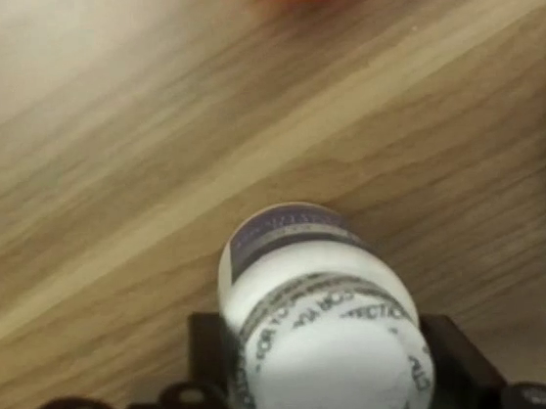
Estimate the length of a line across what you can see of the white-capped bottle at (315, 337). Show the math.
Real size ~ 3.5 cm
Edge pixels: (238, 346), (417, 327)
Apparent size = sqrt((417 - 238)**2 + (346 - 327)**2) = 180 px
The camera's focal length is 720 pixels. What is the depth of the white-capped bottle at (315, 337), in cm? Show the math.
Depth = focal length * real size / apparent size = 720 * 3.5 / 180 = 14.0 cm
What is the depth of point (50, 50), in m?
0.210
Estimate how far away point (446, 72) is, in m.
0.206
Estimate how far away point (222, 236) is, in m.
0.222
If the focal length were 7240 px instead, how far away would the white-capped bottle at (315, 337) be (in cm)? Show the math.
Depth = focal length * real size / apparent size = 7240 * 3.5 / 180 = 140.8 cm
